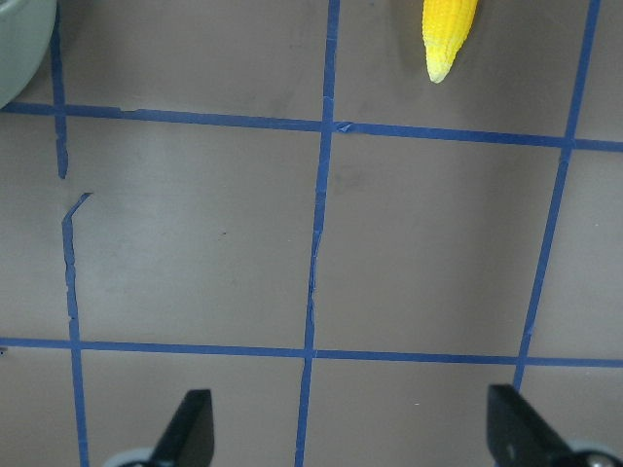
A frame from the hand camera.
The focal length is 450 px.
Prompt: Report the depth value at the corn. Answer in m. Number only.
Response: 0.369

Prompt: How much left-right adjustment before the fingers are lined up with the corn? Answer in m. Number only. Positive means right.
Response: +0.095

Prompt: gripper cam: up or down to line up with the corn?
Response: up

